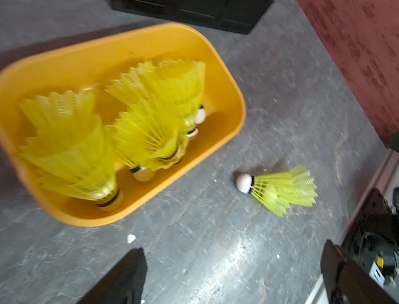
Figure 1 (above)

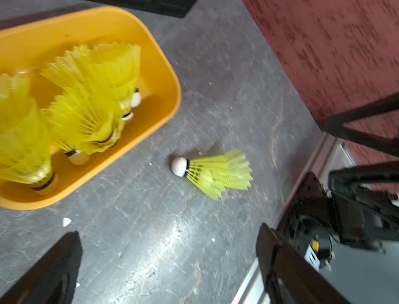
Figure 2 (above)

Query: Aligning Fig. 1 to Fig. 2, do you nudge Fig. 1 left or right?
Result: left
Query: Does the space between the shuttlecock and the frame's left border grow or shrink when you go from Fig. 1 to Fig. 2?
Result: shrink
